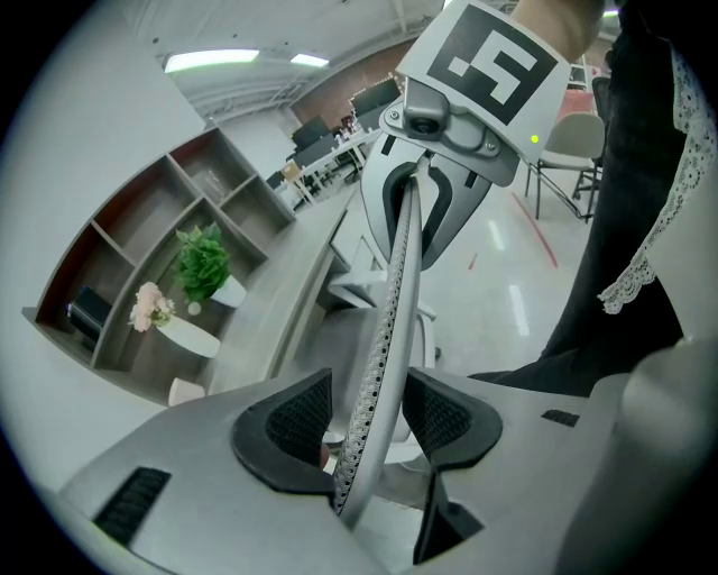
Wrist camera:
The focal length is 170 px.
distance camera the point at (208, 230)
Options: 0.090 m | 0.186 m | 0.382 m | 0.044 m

0.382 m

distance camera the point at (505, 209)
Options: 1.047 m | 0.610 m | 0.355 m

1.047 m

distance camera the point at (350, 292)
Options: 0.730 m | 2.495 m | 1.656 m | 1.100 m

0.730 m

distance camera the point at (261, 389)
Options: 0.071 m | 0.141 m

0.071 m

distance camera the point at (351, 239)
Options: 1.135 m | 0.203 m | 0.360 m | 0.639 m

0.639 m

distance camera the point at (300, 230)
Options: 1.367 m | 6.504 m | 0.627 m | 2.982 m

0.627 m

